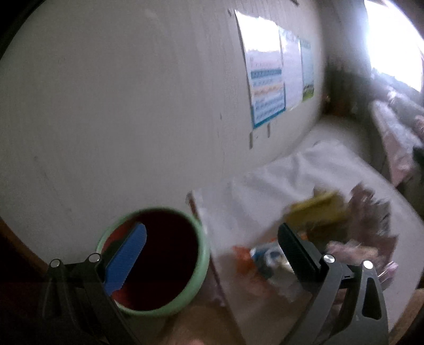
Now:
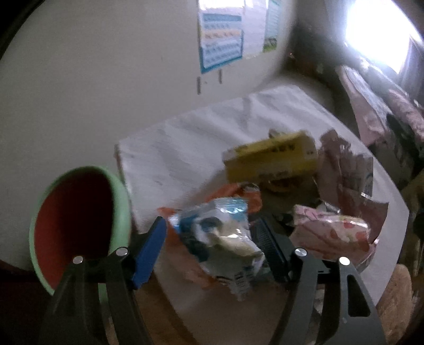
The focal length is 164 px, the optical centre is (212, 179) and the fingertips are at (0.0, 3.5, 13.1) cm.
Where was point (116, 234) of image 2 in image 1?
[200, 264]
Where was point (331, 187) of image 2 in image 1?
[356, 229]
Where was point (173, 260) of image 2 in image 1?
[242, 283]
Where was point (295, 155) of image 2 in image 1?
[330, 210]
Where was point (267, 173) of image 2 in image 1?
[312, 221]
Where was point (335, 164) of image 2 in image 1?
[359, 211]
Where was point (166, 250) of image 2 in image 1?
[237, 276]
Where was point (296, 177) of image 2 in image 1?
[331, 224]
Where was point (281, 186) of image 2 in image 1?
[320, 232]
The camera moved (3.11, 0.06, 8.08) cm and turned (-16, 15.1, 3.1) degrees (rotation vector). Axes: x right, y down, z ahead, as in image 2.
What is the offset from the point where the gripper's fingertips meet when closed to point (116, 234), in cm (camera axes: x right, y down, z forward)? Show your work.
In image 1: (200, 264)
Lens distortion: too large to triangulate
Depth by eye ~ 14.6 cm
Right of the camera ~ -10.3 cm
Down from the camera ~ 5.8 cm
Offset = (right, down, depth) - fingertips = (-10.3, 5.8, 14.6) - (0.0, 3.5, 13.1) = (-10.3, 2.3, 1.5) cm
Between the fingers? no
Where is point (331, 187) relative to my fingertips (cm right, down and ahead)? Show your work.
In image 1: (356, 229)
Lens distortion: too large to triangulate
Depth by eye ~ 15.4 cm
Right of the camera ~ 13.9 cm
Down from the camera ~ 0.9 cm
Offset = (right, down, depth) - fingertips = (13.9, 0.9, 15.4) - (0.0, 3.5, 13.1) = (13.9, -2.6, 2.3) cm
Between the fingers? no
